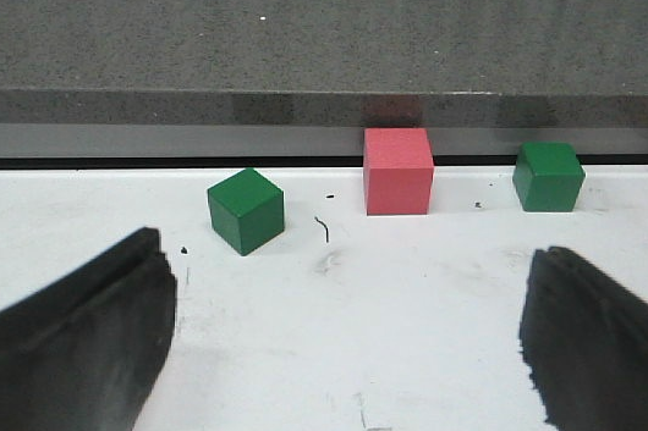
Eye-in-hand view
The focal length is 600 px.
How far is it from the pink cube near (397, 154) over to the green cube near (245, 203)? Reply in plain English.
Taking depth into account, the pink cube near (397, 154) and the green cube near (245, 203) are 15cm apart.

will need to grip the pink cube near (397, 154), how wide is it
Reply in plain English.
From the image, the width of the pink cube near (397, 154) is estimated at 6cm.

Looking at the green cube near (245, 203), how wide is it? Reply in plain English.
The green cube near (245, 203) is approximately 7cm in width.

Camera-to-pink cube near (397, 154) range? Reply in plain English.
The estimated depth of the pink cube near (397, 154) from the camera is 55cm.

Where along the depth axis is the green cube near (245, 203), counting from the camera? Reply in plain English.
The distance from the camera to the green cube near (245, 203) comes out to 51cm.

